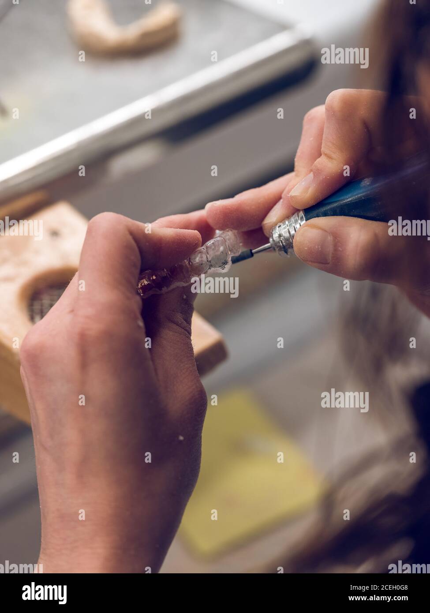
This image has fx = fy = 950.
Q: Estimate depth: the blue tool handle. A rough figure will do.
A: 40 cm
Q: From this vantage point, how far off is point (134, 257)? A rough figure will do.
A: 38 cm
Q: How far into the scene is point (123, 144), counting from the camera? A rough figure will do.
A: 57 cm
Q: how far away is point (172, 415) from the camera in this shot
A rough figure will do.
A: 38 cm
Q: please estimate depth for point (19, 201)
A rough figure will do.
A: 53 cm
